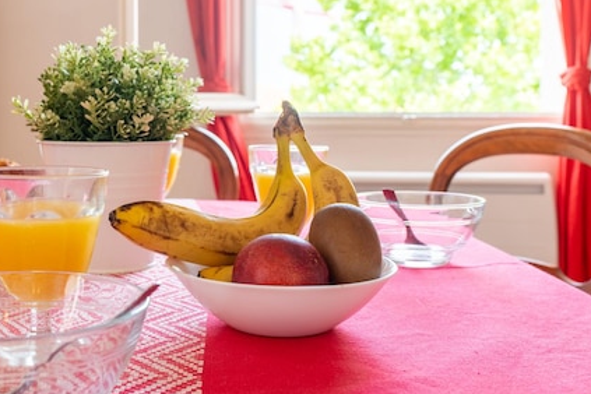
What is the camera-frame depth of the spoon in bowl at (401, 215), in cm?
108.9
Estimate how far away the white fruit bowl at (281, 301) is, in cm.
68.4
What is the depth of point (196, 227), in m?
0.801
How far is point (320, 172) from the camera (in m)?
0.982
